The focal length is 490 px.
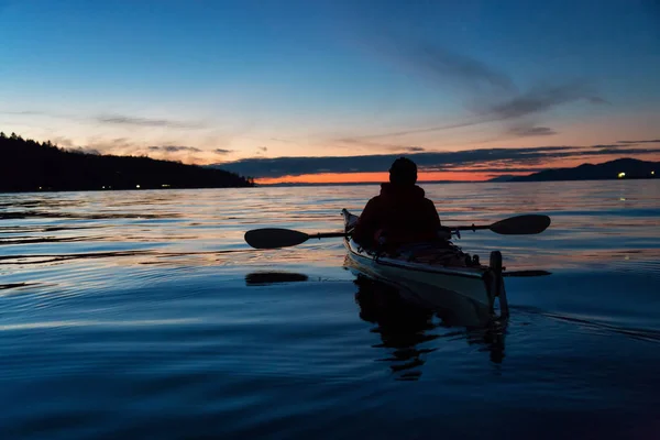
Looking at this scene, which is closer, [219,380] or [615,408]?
[615,408]

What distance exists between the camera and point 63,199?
74.9m

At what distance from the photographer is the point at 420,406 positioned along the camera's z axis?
3957mm

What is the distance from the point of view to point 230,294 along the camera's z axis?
905 cm

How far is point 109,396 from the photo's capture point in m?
4.30

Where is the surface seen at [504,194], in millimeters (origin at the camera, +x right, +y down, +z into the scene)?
(25851, -3833, 73000)

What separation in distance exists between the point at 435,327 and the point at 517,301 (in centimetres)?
218

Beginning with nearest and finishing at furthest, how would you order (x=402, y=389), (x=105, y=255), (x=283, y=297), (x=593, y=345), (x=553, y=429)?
(x=553, y=429)
(x=402, y=389)
(x=593, y=345)
(x=283, y=297)
(x=105, y=255)

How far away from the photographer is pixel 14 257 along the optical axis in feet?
44.1

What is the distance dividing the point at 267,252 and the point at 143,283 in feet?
18.6

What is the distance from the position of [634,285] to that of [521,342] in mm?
4836

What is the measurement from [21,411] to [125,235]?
53.9 feet

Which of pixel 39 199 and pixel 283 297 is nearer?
pixel 283 297

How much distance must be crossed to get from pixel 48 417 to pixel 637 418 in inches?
178

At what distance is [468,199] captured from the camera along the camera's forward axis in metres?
55.6

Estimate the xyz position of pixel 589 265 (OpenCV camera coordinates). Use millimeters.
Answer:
(5911, 1042, 11234)

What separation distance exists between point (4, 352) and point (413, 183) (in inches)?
257

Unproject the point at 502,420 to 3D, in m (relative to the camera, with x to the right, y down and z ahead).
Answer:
(1.28, 1.50, 3.67)

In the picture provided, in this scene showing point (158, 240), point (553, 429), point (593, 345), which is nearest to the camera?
point (553, 429)

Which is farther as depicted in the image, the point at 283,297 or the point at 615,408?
the point at 283,297

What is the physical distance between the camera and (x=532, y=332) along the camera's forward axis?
233 inches

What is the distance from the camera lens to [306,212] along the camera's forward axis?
35125 millimetres

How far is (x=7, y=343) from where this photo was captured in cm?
589
